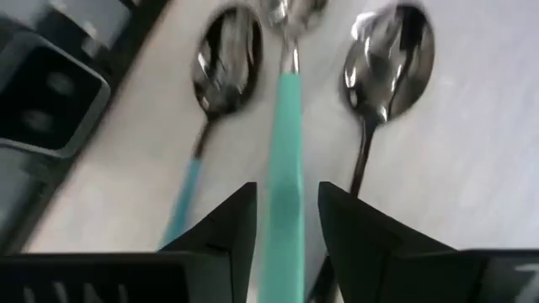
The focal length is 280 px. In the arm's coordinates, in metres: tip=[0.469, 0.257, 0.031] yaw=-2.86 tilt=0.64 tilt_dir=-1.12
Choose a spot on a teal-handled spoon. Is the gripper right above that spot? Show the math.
Teal-handled spoon: pixel (285, 160)
Where the gripper would land: (296, 198)
Error right in the picture ≈ -0.004 m
Error up in the picture ≈ 0.017 m
Picture right, in the arm's axes = (cos(yaw), sin(yaw)) = (cos(-2.86), sin(-2.86)) = (-0.961, -0.278)
Picture up, in the arm's axes = (-sin(yaw), cos(yaw)) = (0.278, -0.961)
Move = error right · picture right + error up · picture up = -0.004 · (-0.961, -0.278) + 0.017 · (0.278, -0.961) = (0.009, -0.015) m
New position = tip + move = (0.469, 0.257) + (0.009, -0.015) = (0.478, 0.242) m
Length of the move = √(0.009² + (-0.015)²) = 0.017 m
Lined up (within 0.02 m)? 0.017 < 0.02, so yes
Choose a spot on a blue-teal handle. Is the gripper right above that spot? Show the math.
Blue-teal handle: pixel (184, 200)
Where the gripper would land: (296, 198)
Error right in the picture ≈ -0.050 m
Error up in the picture ≈ 0.000 m
Picture right, in the arm's axes = (cos(yaw), sin(yaw)) = (cos(-2.86), sin(-2.86)) = (-0.961, -0.278)
Picture up, in the arm's axes = (-sin(yaw), cos(yaw)) = (0.278, -0.961)
Move = error right · picture right + error up · picture up = -0.050 · (-0.961, -0.278) + 0.000 · (0.278, -0.961) = (0.048, 0.014) m
New position = tip + move = (0.469, 0.257) + (0.048, 0.014) = (0.517, 0.271) m
Length of the move = √(0.048² + 0.014²) = 0.050 m
Lined up (within 0.02 m)? 0.050 ≥ 0.02, so no
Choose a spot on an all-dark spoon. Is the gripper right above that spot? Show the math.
All-dark spoon: pixel (383, 76)
Where the gripper would land: (296, 198)
Error right in the picture ≈ 0.038 m
Error up in the picture ≈ 0.052 m
Picture right, in the arm's axes = (cos(yaw), sin(yaw)) = (cos(-2.86), sin(-2.86)) = (-0.961, -0.278)
Picture up, in the arm's axes = (-sin(yaw), cos(yaw)) = (0.278, -0.961)
Move = error right · picture right + error up · picture up = 0.038 · (-0.961, -0.278) + 0.052 · (0.278, -0.961) = (-0.022, -0.061) m
New position = tip + move = (0.469, 0.257) + (-0.022, -0.061) = (0.447, 0.196) m
Length of the move = √((-0.022)² + (-0.061)²) = 0.065 m
Lined up (within 0.02 m)? 0.065 ≥ 0.02, so no
